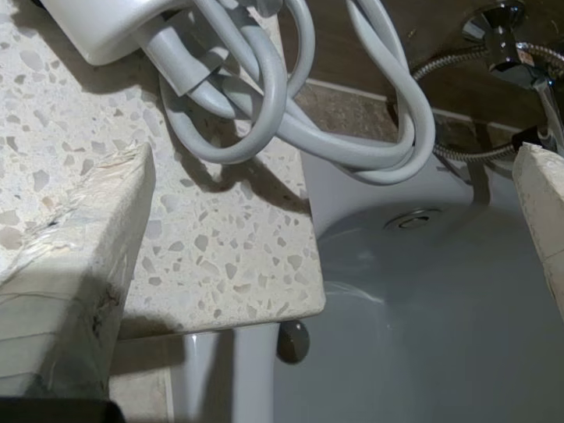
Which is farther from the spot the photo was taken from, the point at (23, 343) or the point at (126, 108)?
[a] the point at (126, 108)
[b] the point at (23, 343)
a
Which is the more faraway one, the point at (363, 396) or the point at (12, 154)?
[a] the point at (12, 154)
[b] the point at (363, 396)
b
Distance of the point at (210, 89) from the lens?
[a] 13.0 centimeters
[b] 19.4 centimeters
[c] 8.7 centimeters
a
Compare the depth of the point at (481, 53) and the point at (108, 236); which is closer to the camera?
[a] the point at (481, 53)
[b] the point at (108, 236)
b
